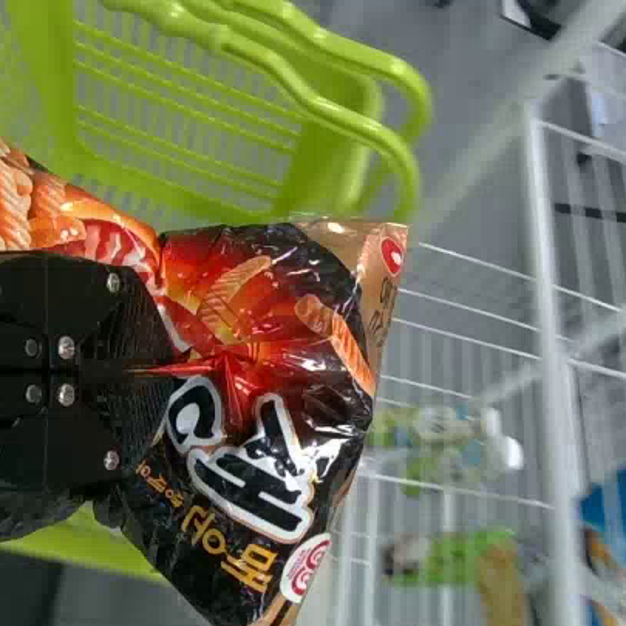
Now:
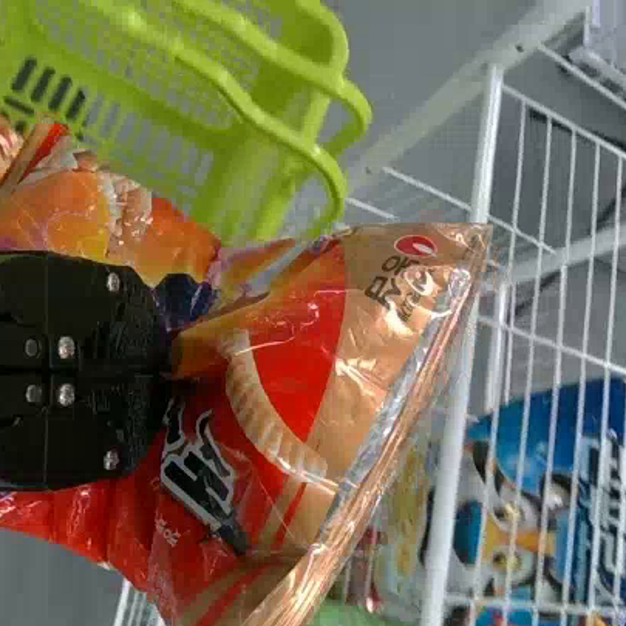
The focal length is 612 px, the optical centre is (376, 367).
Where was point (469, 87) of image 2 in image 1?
[499, 135]
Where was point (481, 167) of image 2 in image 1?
[532, 201]
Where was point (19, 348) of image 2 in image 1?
on the gripper
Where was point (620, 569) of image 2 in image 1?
out of view
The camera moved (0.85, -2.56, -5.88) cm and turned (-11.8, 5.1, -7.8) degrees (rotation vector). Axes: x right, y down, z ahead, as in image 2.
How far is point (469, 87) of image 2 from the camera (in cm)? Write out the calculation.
Match in image 1: (499, 135)
Lens distortion: small
Without the rotation = (499, 135) rotated by (11.8, -5.1, 7.8) degrees = (495, 0)
Parallax in y = 0 - 87 = -87 px
Pixels from centre = 0 - 367 = -367 px
Depth = (focal length × move down - pixels from centre × move ahead) / parallax = (612 × (-2.56) - (-367) × (-5.88)) / (-87) = (-1566.72 - 2157.96) / (-87) = -3724.68 / (-87) = 42.8 cm
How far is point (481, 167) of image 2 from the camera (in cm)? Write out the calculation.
Match in image 1: (532, 201)
Lens distortion: small
Without the rotation = (532, 201) rotated by (11.8, -5.1, 7.8) degrees = (516, 82)
Parallax in y = 82 - 167 = -85 px
Pixels from centre = 82 - 367 = -285 px
Depth = (focal length × move down - pixels from centre × move ahead) / parallax = (612 × (-2.56) - (-285) × (-5.88)) / (-85) = (-1566.72 - 1675.8) / (-85) = -3242.52 / (-85) = 38.1 cm
